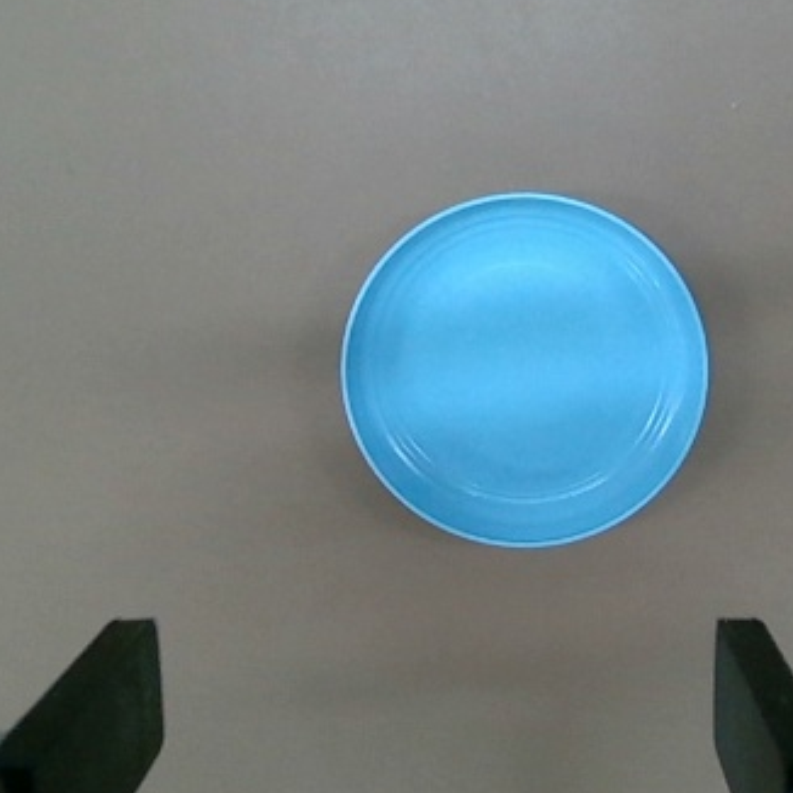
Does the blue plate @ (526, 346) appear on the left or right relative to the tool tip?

Right

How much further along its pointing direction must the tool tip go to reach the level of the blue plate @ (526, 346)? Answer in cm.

36.2 cm

